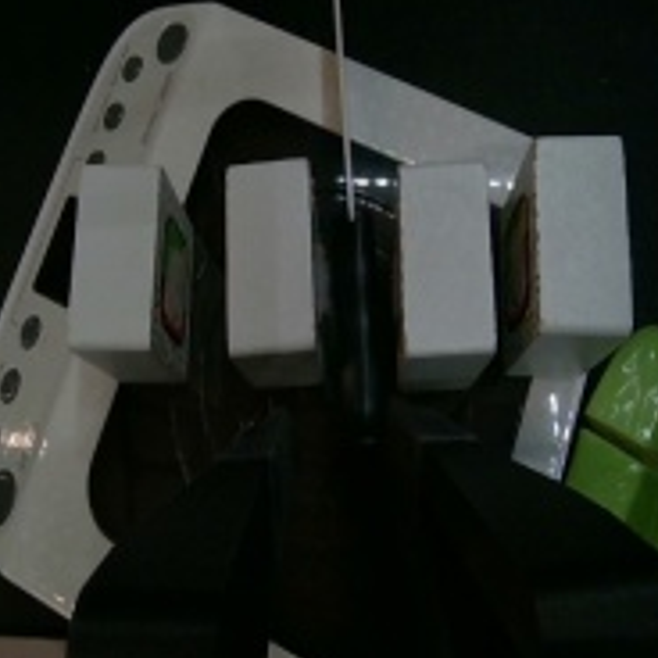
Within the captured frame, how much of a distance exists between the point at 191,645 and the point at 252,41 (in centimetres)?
16.4

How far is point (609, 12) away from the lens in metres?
0.217

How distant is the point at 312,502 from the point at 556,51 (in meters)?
0.154

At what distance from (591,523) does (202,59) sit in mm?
167

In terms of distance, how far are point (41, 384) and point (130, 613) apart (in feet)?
0.405

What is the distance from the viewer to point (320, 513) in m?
0.169

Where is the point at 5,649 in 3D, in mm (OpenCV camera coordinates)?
(-102, 76, 170)

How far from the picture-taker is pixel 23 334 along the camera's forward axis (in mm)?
183

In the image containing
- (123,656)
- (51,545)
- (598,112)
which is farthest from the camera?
(598,112)

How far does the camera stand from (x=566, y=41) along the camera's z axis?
215 millimetres

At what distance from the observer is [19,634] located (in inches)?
6.85

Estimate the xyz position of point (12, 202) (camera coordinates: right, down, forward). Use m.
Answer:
(-0.119, -0.036, 0.208)

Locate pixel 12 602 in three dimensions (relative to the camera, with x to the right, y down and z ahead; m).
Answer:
(-0.103, 0.067, 0.177)

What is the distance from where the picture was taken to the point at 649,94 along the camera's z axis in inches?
8.21

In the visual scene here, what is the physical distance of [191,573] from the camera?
7.7cm

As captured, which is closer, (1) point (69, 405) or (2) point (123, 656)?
(2) point (123, 656)

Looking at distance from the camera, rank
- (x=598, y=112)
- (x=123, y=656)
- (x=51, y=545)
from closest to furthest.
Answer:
(x=123, y=656), (x=51, y=545), (x=598, y=112)

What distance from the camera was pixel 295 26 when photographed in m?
0.221

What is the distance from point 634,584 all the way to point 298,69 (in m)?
0.158

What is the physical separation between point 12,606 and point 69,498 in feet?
0.131

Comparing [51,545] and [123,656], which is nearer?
[123,656]

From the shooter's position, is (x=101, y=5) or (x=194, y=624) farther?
(x=101, y=5)

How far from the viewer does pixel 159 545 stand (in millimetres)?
83
